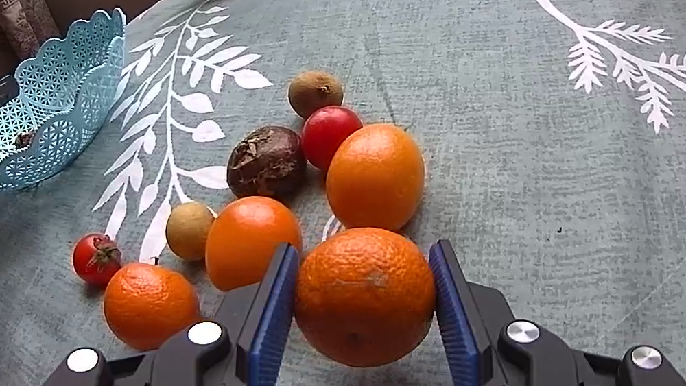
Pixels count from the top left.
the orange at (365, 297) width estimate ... 34 mm
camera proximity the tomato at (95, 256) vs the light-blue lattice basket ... the tomato
